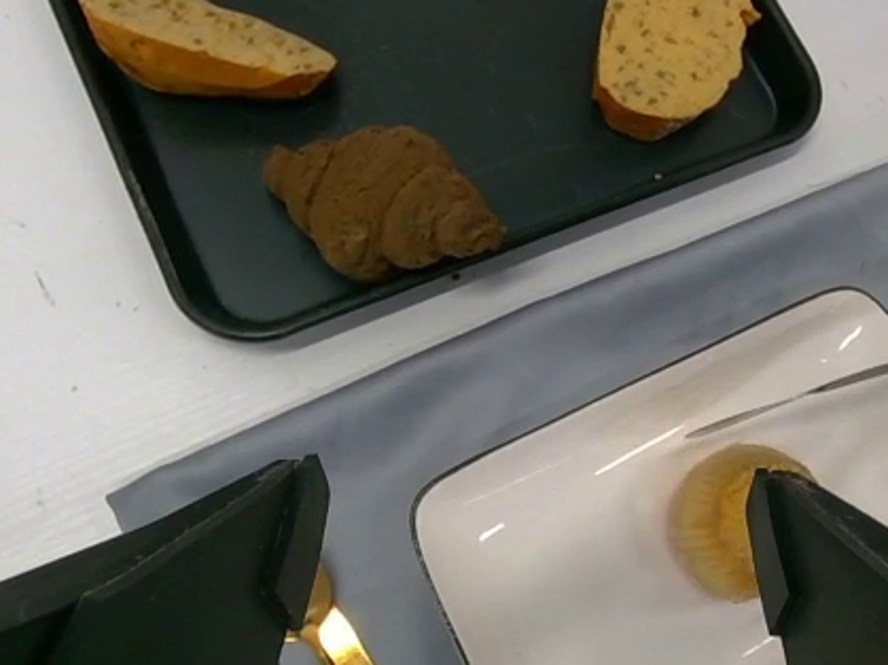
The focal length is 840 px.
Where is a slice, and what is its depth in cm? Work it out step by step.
Location: (681, 13)
Endpoints: (604, 20), (741, 66)
Span in pixels = sqrt((741 - 604)**2 + (66 - 20)**2) = 145 px
Actual span ~ 7.5 cm
Distance = focal length * actual span / span in pixels = 840 * 7.5 / 145 = 43.4 cm
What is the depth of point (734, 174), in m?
0.44
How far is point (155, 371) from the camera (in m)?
0.36
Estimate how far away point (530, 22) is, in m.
0.44
